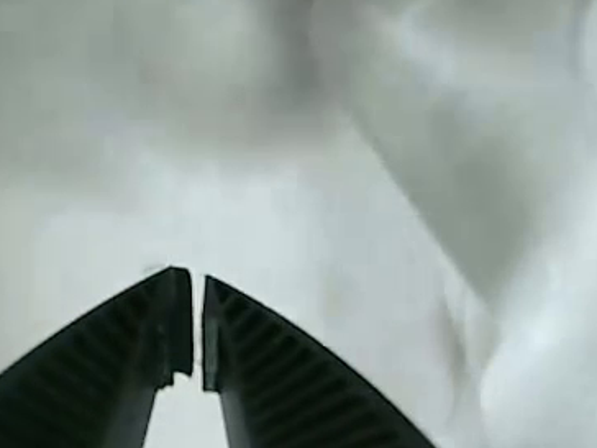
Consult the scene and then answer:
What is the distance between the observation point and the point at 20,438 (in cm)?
8.9

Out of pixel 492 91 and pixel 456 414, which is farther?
pixel 456 414

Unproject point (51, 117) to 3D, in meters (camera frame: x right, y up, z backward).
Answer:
(-0.044, 0.019, -0.129)

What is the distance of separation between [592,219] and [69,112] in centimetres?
9.8

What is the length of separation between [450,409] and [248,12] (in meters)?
0.10

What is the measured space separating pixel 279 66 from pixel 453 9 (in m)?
0.03

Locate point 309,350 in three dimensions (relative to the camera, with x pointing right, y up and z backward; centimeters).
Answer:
(0.2, -1.9, -11.2)

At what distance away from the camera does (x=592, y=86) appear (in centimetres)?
13.0

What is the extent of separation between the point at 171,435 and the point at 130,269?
0.144ft

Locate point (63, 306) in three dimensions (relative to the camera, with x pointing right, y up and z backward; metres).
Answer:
(-0.048, -0.017, -0.149)

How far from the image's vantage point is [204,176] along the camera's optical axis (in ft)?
0.45

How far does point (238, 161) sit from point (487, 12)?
0.05 metres

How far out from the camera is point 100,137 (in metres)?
0.13

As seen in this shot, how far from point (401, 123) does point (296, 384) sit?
5.2cm

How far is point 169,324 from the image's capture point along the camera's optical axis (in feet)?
0.40

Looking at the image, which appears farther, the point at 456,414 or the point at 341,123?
the point at 456,414

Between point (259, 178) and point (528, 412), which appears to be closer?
point (259, 178)

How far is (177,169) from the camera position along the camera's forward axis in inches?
5.32

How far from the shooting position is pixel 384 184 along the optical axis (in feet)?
0.45

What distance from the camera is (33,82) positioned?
0.413 feet

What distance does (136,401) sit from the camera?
0.354 ft
